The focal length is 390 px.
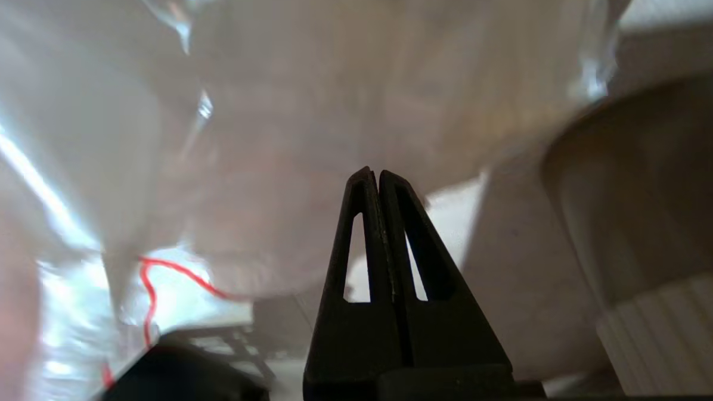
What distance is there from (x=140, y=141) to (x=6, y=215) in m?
0.115

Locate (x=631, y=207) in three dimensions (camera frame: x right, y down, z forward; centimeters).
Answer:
(14.3, 0.3, 19.9)

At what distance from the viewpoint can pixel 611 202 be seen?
21.0 centimetres

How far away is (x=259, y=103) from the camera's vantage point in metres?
0.189

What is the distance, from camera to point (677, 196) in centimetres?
18.3

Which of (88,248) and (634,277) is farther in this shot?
(88,248)

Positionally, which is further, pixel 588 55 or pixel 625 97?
pixel 625 97

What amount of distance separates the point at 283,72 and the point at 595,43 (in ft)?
0.470

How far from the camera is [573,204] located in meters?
0.232

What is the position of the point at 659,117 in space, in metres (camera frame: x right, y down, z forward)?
(0.160, -0.044, 0.202)

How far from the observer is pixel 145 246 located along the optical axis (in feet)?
0.796

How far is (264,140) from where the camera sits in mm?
204

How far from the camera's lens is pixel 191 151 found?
20.6cm

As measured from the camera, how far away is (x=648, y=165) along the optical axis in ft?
0.647

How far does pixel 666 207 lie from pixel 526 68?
3.79 inches

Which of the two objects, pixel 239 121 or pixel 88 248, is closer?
pixel 239 121

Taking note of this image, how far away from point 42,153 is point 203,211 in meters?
0.090

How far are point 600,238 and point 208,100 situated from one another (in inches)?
8.78

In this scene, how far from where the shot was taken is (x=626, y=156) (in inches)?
8.14

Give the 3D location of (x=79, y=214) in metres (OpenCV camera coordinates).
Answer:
(-0.171, 0.008, 0.231)

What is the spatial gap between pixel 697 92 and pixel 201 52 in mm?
250
